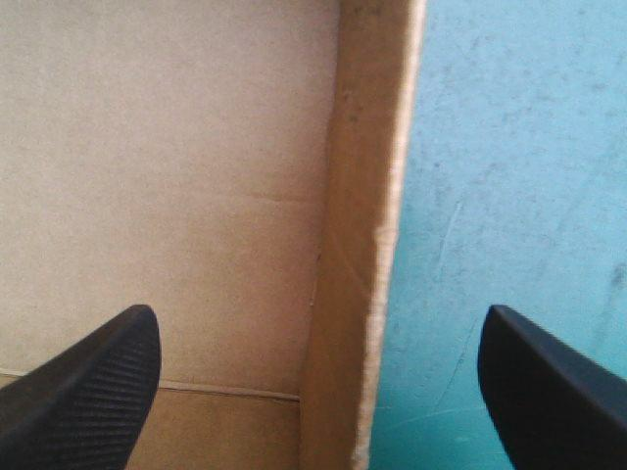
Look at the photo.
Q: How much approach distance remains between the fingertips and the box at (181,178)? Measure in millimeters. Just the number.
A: 81
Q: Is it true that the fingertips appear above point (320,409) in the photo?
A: yes
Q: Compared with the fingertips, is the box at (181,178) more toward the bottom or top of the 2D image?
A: top
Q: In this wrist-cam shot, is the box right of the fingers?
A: no
